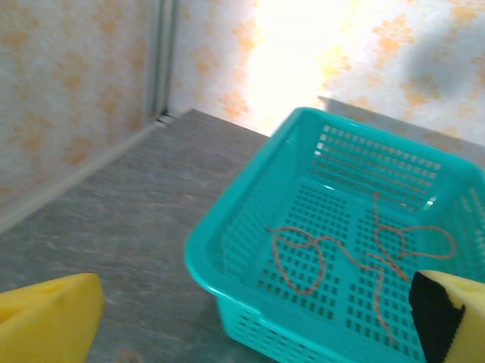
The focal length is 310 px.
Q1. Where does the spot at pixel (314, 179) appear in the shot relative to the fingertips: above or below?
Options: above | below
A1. above

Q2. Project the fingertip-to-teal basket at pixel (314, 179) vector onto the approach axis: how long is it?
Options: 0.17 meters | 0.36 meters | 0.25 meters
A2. 0.36 meters

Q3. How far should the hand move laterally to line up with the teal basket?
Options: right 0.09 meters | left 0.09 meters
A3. right 0.09 meters

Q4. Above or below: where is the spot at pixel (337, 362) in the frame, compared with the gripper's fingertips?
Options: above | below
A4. below

